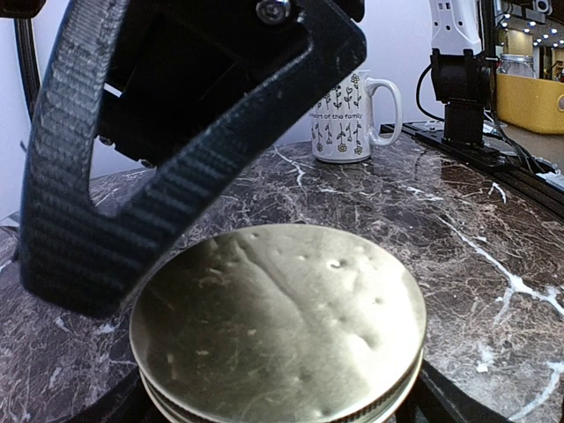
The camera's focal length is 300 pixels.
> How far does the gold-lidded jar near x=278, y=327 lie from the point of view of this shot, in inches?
2.8 in from the camera.
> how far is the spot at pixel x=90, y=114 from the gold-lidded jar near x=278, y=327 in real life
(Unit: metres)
approx 0.062 m
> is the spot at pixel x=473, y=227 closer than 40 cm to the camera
Yes.
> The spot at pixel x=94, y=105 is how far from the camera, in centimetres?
Roughly 3.7 cm.
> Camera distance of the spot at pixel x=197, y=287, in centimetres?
About 8.5 cm.
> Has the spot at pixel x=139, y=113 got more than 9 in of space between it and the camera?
No.
